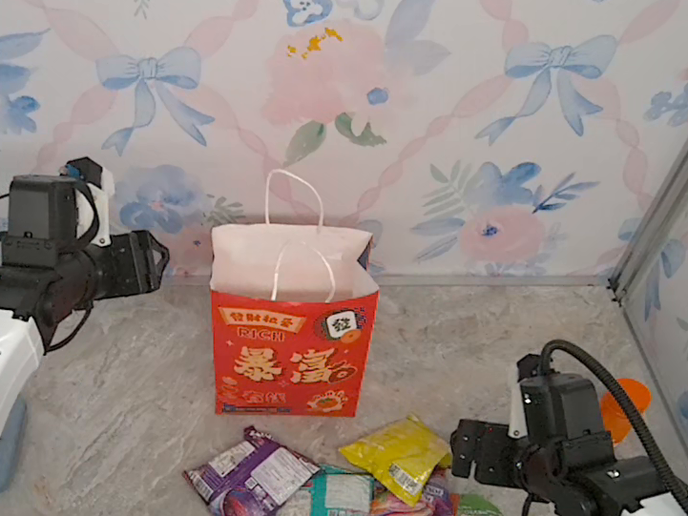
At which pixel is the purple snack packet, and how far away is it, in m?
(239, 485), 0.945 m
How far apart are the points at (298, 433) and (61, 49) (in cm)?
62.2
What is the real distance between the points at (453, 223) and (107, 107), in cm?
58.5
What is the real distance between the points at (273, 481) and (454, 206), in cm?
55.3
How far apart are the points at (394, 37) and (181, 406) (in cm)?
59.2
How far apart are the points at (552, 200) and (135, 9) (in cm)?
70.5
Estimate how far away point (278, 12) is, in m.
0.923
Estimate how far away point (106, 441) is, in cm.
103.3
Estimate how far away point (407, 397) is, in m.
1.082
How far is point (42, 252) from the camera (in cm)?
63.3
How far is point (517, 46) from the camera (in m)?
0.953
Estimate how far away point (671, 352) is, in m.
1.132
